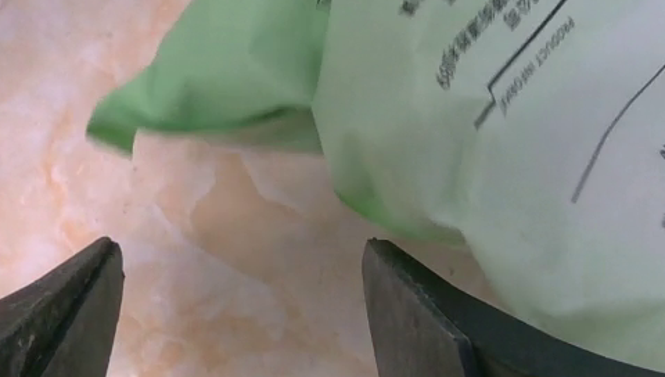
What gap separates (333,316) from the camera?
0.18 meters

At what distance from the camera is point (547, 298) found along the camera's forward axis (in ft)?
0.38

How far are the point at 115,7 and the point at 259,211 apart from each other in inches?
3.42

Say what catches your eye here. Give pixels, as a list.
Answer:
- bag (575,40)

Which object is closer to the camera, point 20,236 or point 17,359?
point 17,359

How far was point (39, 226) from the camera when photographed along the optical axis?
18.5cm

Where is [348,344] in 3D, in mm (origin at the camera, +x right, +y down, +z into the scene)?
(4, 45, 178)

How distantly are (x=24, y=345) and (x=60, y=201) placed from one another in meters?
0.12

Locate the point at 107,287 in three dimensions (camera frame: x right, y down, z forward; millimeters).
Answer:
(-50, 22, 128)

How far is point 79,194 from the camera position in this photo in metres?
0.19

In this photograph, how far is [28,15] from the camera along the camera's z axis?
0.20m

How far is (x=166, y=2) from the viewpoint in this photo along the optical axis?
196 mm

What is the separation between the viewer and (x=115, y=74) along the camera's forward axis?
192mm

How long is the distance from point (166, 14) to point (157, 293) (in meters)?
0.09

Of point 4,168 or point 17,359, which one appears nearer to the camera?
point 17,359

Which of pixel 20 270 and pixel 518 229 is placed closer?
pixel 518 229

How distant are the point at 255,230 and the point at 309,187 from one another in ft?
0.07

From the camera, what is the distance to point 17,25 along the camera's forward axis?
0.20 meters
